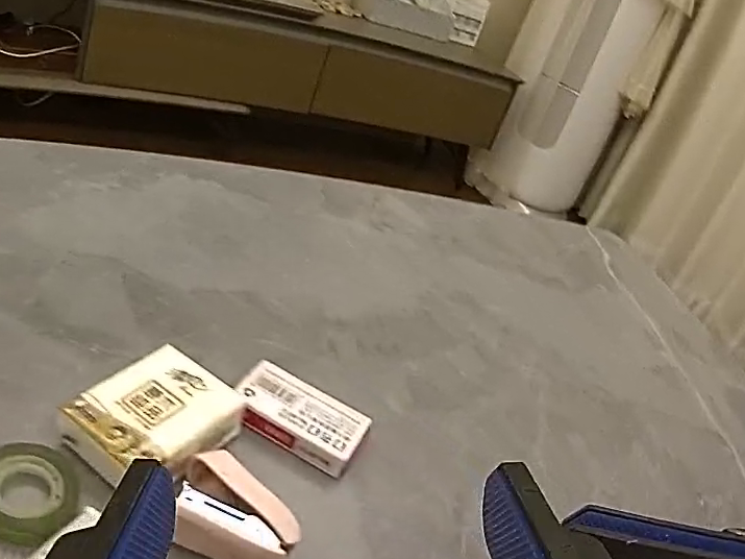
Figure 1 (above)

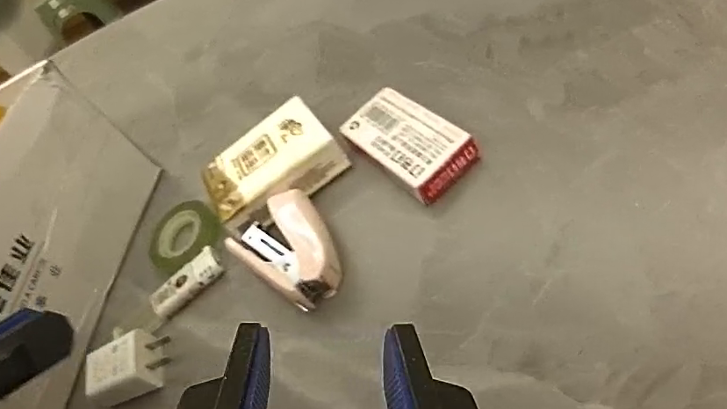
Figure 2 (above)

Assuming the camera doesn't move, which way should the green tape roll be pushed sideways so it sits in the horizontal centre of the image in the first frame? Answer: Right
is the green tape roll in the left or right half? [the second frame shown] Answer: Left
